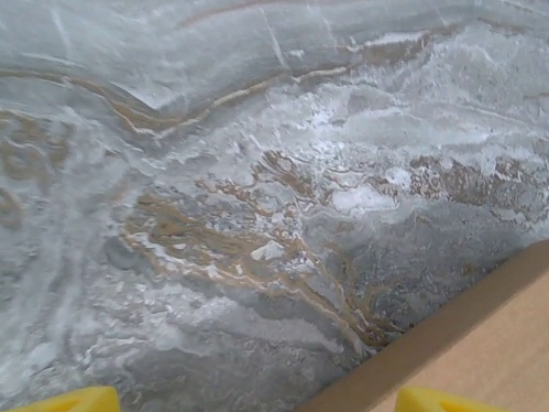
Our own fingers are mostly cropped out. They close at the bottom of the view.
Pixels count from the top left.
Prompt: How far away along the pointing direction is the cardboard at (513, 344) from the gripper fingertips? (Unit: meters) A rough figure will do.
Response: 0.07 m

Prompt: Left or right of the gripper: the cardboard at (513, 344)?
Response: right

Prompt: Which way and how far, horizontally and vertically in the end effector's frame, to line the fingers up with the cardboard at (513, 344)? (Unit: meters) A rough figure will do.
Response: right by 0.10 m; down by 0.04 m

